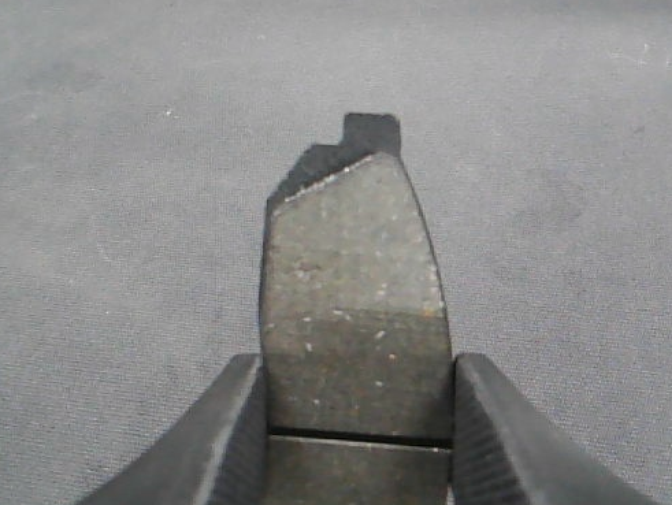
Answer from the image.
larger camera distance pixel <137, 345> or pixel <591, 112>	pixel <591, 112>
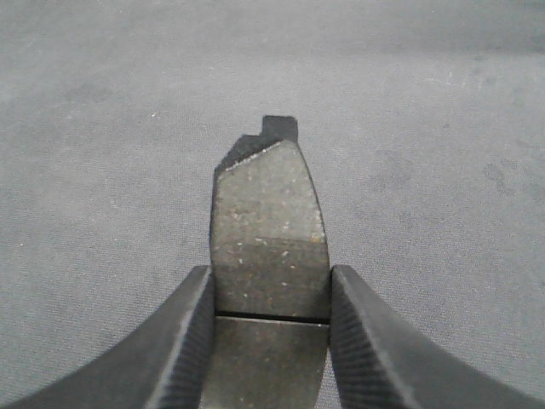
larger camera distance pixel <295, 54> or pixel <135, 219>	pixel <295, 54>
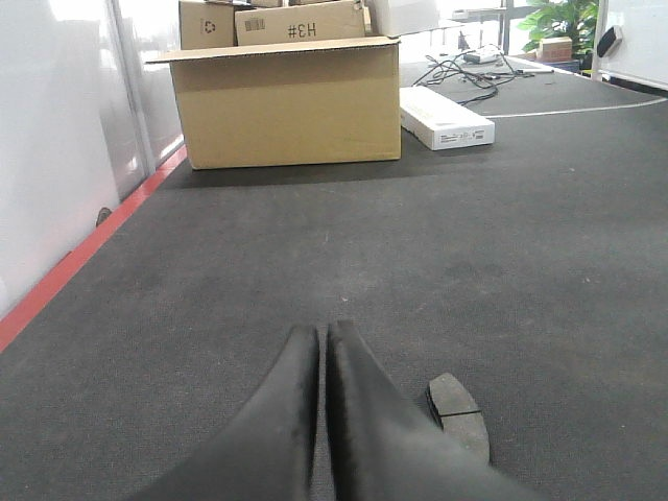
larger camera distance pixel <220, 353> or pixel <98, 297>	pixel <98, 297>
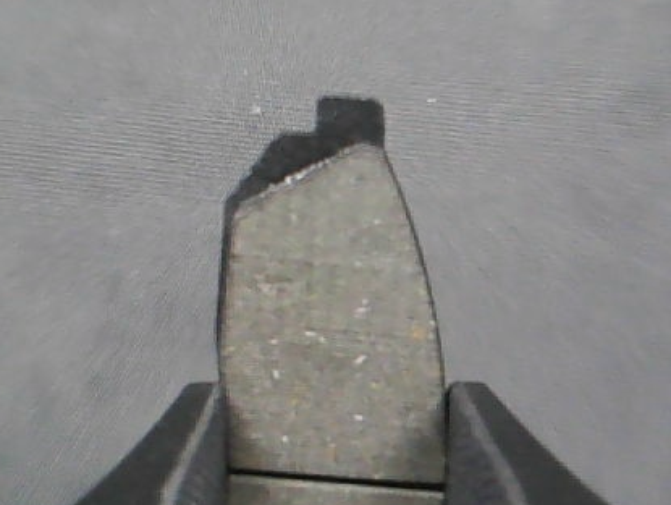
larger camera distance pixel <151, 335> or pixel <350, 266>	pixel <151, 335>
